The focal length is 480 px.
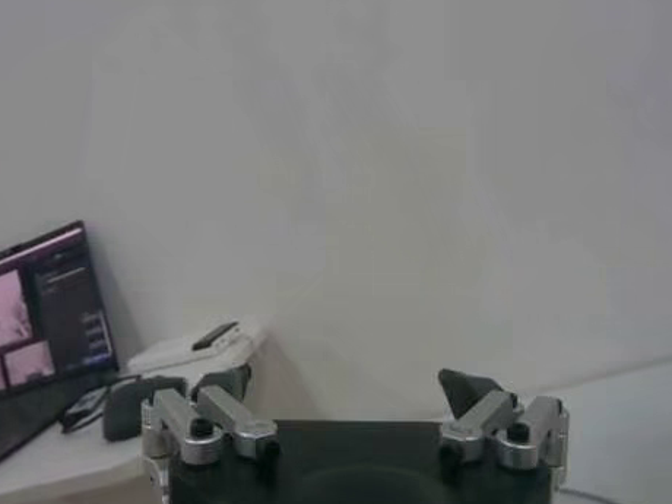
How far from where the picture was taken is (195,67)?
70.6cm

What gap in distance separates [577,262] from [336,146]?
358mm

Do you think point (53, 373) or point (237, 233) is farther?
point (53, 373)

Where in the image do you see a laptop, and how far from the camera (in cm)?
(12,316), 81.9 cm

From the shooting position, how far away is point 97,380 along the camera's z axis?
724mm

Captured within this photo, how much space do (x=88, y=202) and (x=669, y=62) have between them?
844 millimetres

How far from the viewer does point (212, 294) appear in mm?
759

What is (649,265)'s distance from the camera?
614 millimetres

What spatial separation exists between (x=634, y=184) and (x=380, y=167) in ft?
1.05

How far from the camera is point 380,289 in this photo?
697 millimetres

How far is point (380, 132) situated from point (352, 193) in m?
0.09

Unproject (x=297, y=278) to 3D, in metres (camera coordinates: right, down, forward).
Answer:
(-0.058, 0.040, 0.723)

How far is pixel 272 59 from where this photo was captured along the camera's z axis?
678 millimetres

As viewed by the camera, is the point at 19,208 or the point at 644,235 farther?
the point at 19,208

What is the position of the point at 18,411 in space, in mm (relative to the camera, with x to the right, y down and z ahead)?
(-478, 239, 705)

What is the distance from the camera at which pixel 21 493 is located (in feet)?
1.44

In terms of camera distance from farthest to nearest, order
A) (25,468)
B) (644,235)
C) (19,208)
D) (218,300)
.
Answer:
(19,208) > (218,300) > (644,235) > (25,468)

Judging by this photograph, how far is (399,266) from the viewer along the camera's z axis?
2.248ft
